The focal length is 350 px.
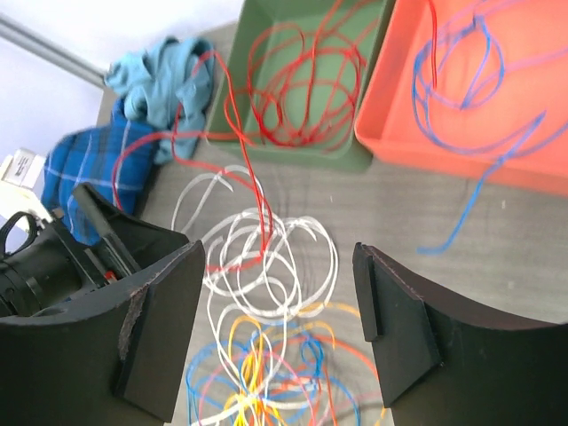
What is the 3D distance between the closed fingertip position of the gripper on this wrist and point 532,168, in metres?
0.18

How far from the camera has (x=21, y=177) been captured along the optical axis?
30.8 centimetres

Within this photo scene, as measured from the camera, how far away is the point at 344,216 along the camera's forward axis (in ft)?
1.15

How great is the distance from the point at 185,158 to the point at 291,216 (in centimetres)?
19.4

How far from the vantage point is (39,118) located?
0.65m

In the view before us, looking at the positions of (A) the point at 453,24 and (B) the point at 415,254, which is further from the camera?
(A) the point at 453,24

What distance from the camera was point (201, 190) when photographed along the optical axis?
470 mm

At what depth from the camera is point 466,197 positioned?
0.29 metres

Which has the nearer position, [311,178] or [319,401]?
[319,401]

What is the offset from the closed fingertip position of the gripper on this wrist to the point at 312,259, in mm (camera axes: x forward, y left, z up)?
(211, -31, -31)

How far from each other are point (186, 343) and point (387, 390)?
7.1cm

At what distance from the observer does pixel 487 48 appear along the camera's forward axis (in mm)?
306

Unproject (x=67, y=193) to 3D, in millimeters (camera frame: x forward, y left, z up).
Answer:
(538, 339, 29)

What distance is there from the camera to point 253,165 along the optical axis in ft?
1.41

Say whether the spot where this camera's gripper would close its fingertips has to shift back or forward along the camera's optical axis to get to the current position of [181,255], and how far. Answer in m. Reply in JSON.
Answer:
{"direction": "back", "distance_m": 0.024}

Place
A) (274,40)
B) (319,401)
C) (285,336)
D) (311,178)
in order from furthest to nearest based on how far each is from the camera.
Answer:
(274,40), (311,178), (285,336), (319,401)

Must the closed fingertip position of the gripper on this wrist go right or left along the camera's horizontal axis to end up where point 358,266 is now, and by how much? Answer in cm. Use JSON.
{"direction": "right", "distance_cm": 3.5}

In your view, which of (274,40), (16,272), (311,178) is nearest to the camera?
(16,272)

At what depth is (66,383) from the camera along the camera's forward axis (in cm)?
6.1

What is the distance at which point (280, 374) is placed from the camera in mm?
353

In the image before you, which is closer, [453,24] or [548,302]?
[548,302]

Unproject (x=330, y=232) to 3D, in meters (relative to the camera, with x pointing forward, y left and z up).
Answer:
(0.357, -0.046, -0.021)

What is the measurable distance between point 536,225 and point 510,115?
0.09 metres

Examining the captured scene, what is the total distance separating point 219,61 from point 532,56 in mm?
383

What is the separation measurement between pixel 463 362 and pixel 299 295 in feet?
0.99

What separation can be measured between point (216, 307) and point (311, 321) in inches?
5.08

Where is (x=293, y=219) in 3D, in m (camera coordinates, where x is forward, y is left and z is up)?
(0.383, -0.009, -0.008)
